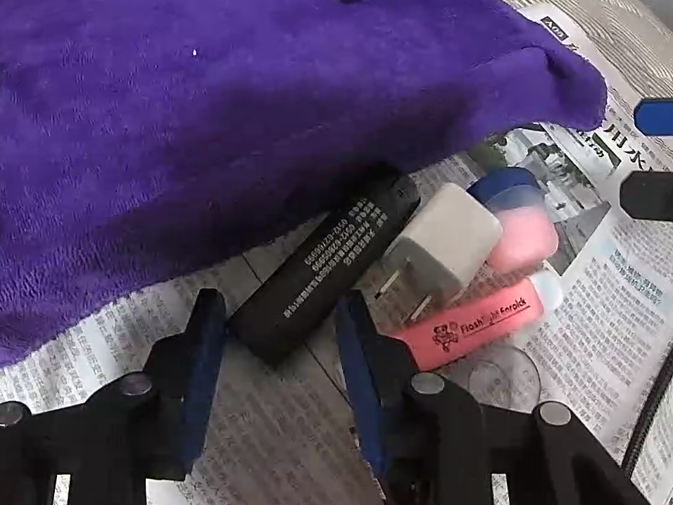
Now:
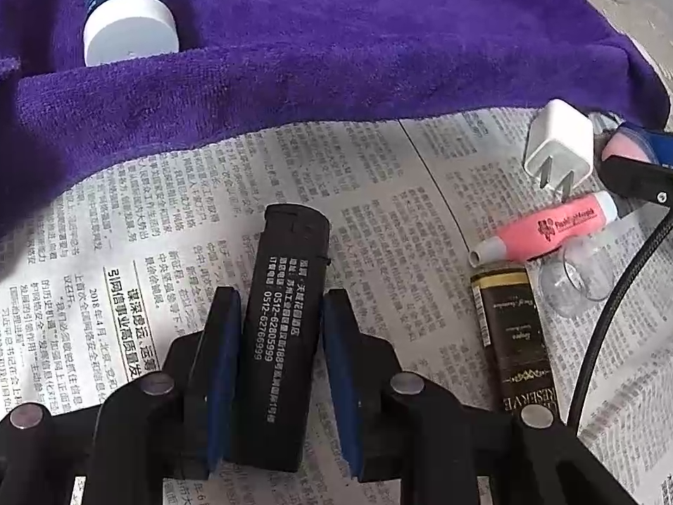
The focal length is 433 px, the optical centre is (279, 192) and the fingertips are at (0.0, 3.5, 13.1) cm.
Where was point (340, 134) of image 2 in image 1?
[169, 297]
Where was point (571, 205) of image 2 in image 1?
[489, 299]
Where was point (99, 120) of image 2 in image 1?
out of view
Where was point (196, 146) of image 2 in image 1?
[17, 360]
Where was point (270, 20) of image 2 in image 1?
[76, 155]
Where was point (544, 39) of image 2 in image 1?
[435, 47]
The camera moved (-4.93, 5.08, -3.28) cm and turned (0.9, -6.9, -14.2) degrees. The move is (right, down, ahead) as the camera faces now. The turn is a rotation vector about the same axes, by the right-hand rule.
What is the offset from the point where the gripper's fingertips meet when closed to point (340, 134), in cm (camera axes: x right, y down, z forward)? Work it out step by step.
Same point in image 1: (169, 297)
Lens distortion: small
Corrected for the turn = (169, 297) rotated by (-0.9, 6.9, 14.2) degrees = (200, 278)
Disparity in y = 278 - 134 = 144 px
Pixels from centre = 278 - 192 = 86 px
Depth = (focal length * move down - pixels from centre * move ahead) / disparity = (433 * 5.08 - 86 * (-3.28)) / 144 = (2199.64 - (-282.08)) / 144 = 2481.72 / 144 = 17.2 cm
Right of the camera = (x - centre x) * depth / focal length = (340 - 279) * 17.2 / 433 = 2.4 cm
Down from the camera = (y - centre y) * depth / focal length = (134 - 192) * 17.2 / 433 = -2.3 cm
From the fingertips = (right, down, depth) - fingertips = (2.4, -2.3, 17.2) - (0.0, 3.5, 13.1) = (2.4, -5.8, 4.1) cm
Between the fingers? no
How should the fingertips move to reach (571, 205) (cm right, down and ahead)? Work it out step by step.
Same point in image 1: (489, 299)
Lens distortion: too large to triangulate
Depth ~ 14.8 cm
Right of the camera ~ 12.0 cm
Down from the camera ~ 0.5 cm
From the fingertips = (right, down, depth) - fingertips = (12.0, 0.5, 14.8) - (0.0, 3.5, 13.1) = (12.0, -3.0, 1.7) cm
Between the fingers? no
